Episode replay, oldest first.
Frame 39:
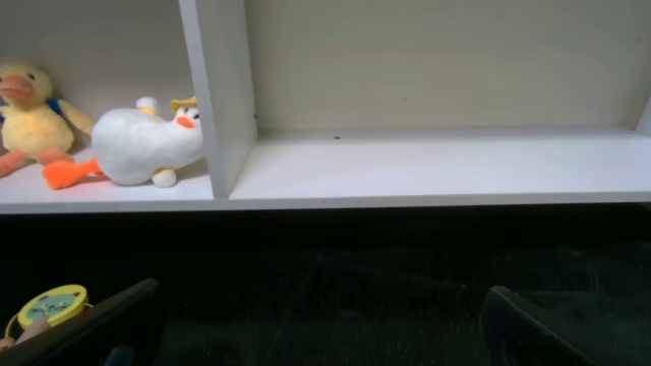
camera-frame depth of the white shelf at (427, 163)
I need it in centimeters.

37.4 cm

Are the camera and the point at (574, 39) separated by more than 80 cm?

No

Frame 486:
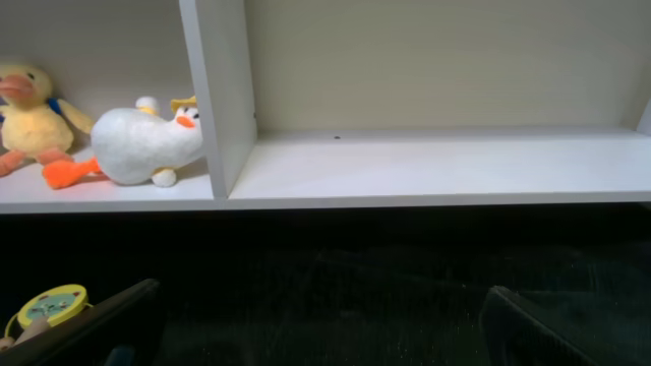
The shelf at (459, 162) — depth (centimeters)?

37.5 cm

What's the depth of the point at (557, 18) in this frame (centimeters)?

40.8 cm

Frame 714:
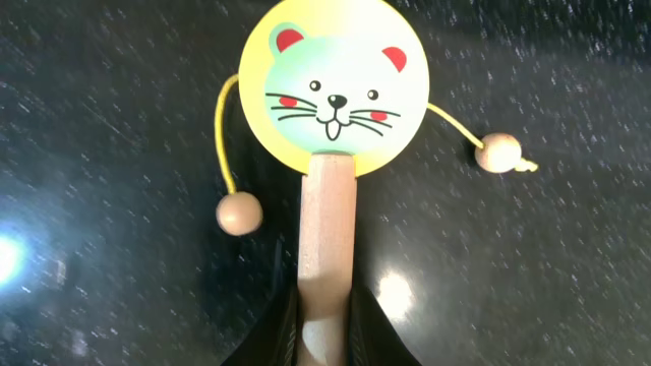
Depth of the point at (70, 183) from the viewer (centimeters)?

9.1 cm

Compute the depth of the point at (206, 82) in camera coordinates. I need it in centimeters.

9.3 cm

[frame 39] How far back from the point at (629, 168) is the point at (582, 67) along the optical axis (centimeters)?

7.6 cm

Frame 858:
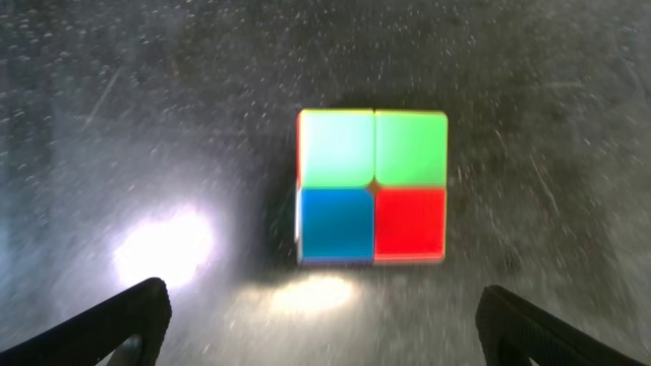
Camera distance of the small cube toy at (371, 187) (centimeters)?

11.0 cm

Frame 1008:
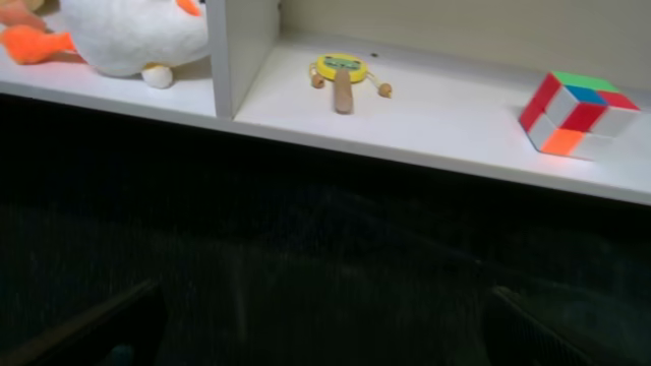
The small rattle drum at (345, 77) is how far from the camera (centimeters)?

30.5 cm

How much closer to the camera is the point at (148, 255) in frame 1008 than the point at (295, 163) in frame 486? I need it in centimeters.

11.3 cm

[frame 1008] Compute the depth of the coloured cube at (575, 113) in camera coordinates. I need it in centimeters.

24.6 cm

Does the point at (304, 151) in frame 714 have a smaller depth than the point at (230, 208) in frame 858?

Yes

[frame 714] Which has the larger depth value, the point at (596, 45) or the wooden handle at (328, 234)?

The point at (596, 45)

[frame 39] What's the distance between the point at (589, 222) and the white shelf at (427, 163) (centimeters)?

23.9 cm

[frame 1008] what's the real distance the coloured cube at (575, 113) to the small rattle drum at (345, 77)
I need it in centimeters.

18.3 cm

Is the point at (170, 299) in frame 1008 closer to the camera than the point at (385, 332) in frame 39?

Yes

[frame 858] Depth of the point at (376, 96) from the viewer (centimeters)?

16.0 cm

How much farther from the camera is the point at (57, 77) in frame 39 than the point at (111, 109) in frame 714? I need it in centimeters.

31.5 cm

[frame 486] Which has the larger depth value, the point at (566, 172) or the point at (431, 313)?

The point at (566, 172)

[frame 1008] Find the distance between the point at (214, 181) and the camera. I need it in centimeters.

33.4 cm

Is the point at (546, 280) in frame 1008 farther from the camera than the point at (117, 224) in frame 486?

No

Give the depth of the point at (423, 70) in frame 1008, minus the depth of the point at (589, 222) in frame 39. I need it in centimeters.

-6.9 cm

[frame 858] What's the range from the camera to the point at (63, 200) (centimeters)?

15.0 cm

